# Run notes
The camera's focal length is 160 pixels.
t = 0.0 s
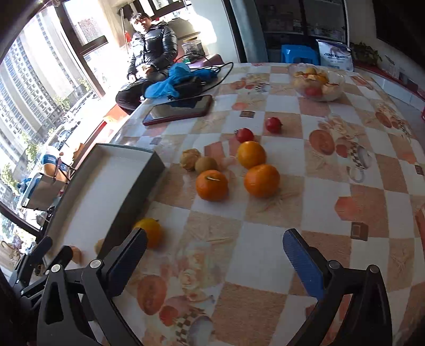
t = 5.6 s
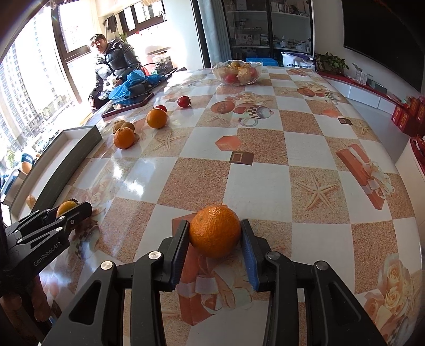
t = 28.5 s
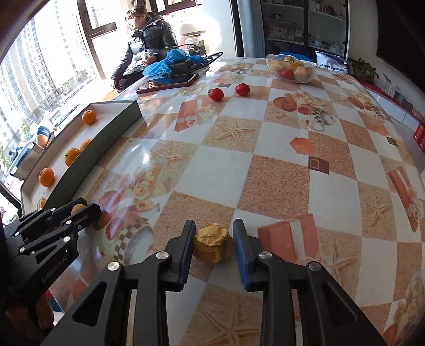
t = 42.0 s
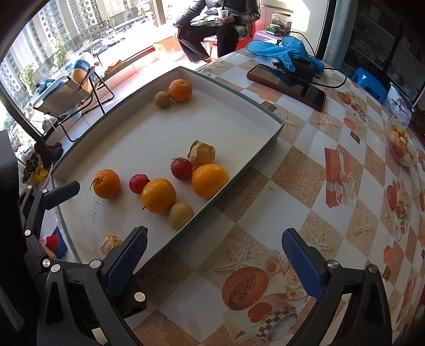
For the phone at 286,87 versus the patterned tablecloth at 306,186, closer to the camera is the patterned tablecloth.
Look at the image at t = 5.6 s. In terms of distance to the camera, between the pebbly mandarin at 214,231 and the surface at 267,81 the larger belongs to the surface at 267,81.
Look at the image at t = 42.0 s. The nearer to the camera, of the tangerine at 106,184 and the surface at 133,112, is the tangerine at 106,184.
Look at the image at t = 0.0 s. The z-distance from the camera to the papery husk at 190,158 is 20.9 centimetres.
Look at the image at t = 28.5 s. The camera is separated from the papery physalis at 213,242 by 9.7 centimetres.
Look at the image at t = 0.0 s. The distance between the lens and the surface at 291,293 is 11.3 centimetres.
